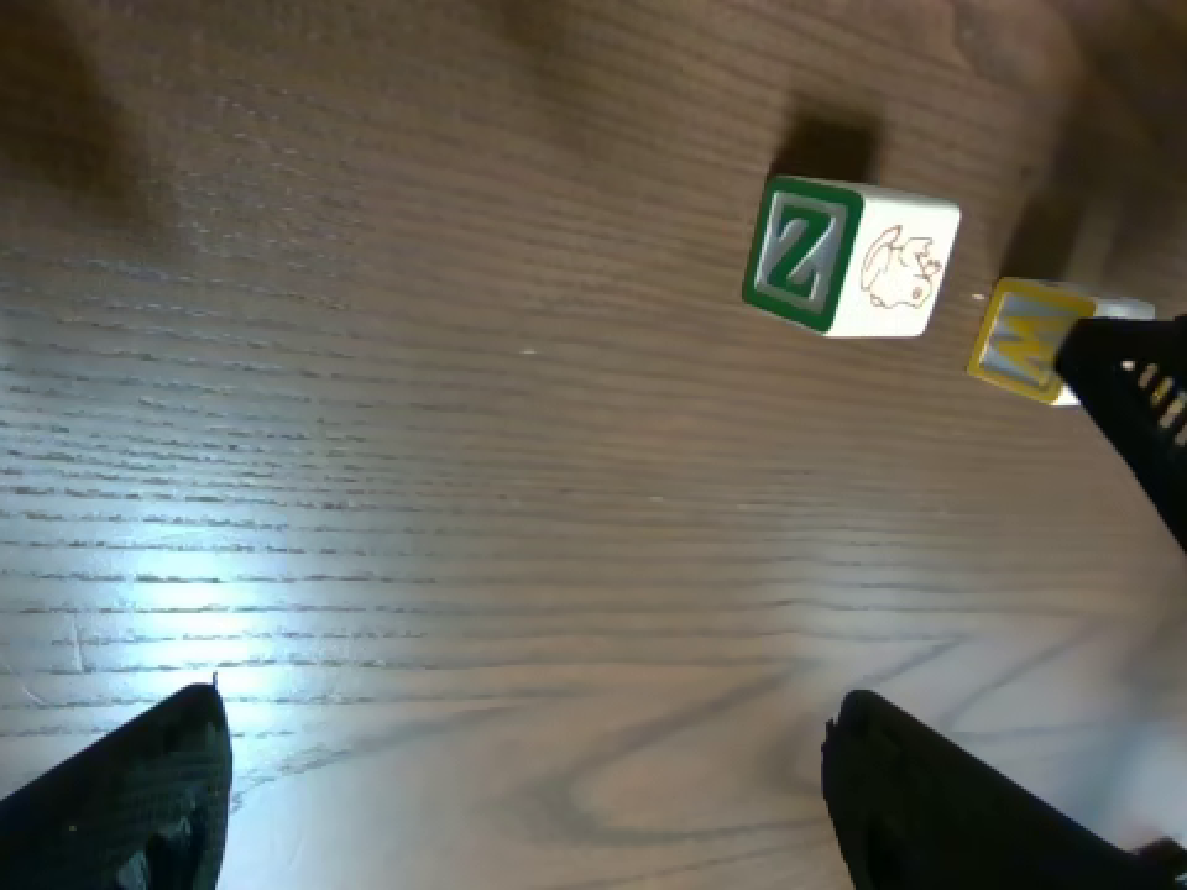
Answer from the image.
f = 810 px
I'm curious how wide the green-faced cube is. Tell me briefly.
Roughly 41 millimetres.
Depth of the green-faced cube from the viewer? Tell me briefly.
About 164 millimetres.
